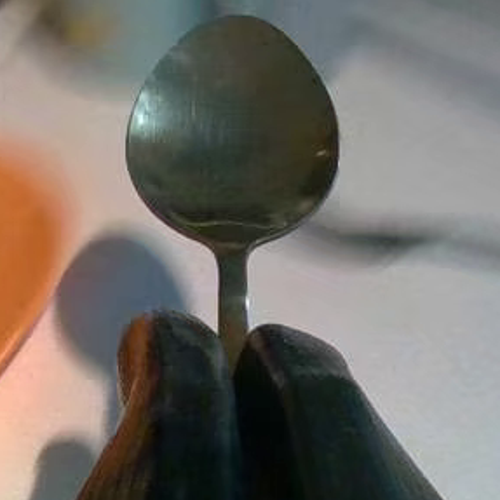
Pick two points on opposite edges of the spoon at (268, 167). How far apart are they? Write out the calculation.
True size ~ 3.9 cm
Endpoints: (167, 222), (337, 130)
Size in the image = sqrt((337 - 167)**2 + (222 - 130)**2) = 193 px
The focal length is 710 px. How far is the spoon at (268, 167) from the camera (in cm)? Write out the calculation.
Depth = focal length * true size / size in the image = 710 * 3.9 / 193 = 14.3 cm
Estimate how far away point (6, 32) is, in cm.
40.5
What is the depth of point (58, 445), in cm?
17.4
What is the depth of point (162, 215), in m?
0.139
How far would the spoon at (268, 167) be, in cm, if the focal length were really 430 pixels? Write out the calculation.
Depth = focal length * true size / size in the image = 430 * 3.9 / 193 = 8.7 cm
